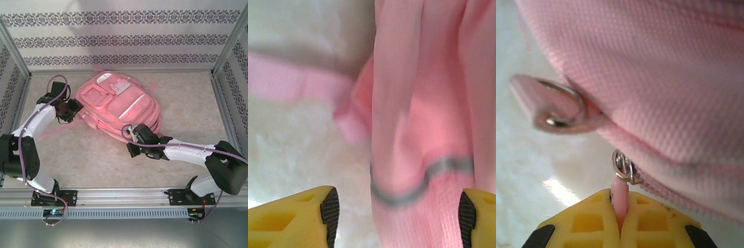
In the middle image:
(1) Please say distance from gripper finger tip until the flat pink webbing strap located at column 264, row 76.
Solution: 0.127 m
